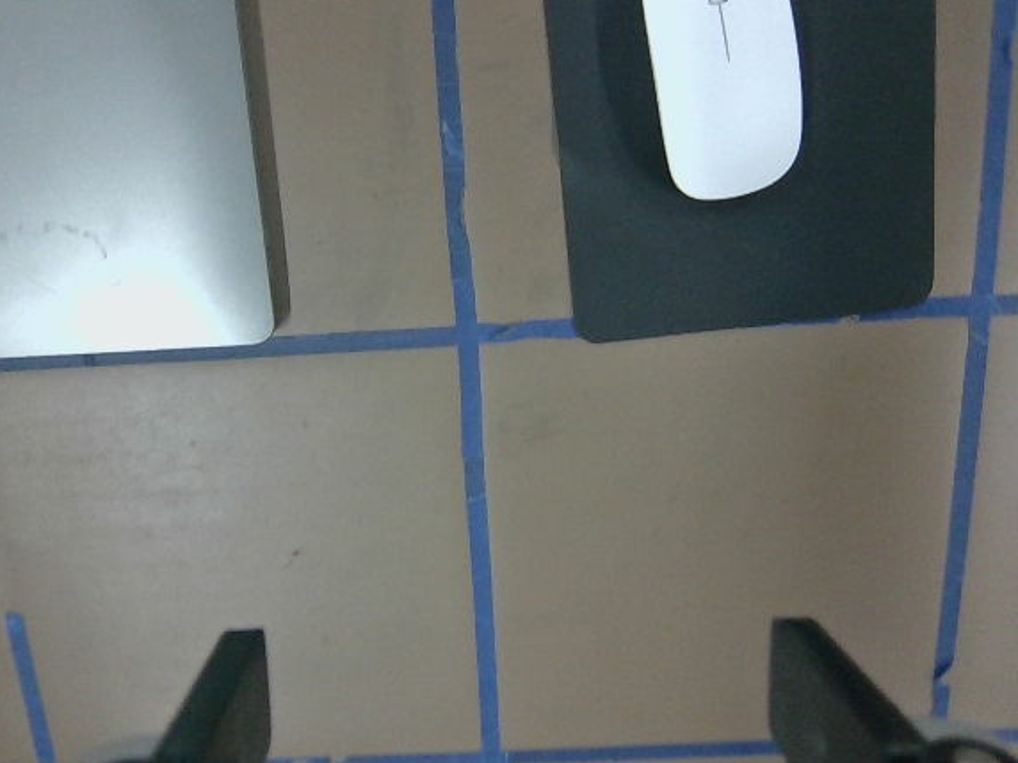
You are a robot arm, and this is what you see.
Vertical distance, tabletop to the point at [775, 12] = 0.023 m.
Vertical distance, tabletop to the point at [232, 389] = 0.000 m.
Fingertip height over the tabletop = 0.238 m.
